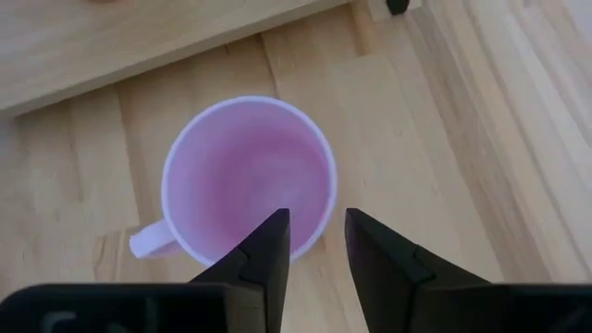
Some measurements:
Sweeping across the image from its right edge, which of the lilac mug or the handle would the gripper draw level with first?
the lilac mug

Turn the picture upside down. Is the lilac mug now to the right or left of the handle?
left

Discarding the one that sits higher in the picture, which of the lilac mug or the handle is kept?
the handle

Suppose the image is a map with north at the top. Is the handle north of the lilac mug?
no

